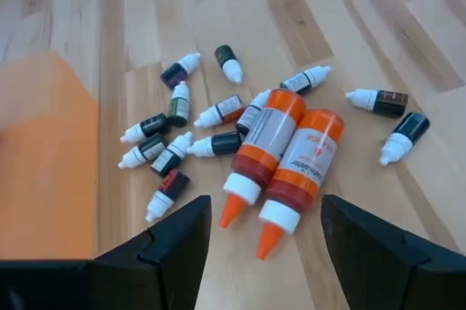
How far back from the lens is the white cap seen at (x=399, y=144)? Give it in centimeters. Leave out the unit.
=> 21.3
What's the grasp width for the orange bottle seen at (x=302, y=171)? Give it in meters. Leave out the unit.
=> 0.033
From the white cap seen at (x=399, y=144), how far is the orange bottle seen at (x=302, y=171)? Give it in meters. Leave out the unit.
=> 0.080
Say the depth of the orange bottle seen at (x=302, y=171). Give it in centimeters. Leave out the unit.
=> 19.9
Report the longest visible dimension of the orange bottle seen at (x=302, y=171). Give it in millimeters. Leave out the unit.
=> 119
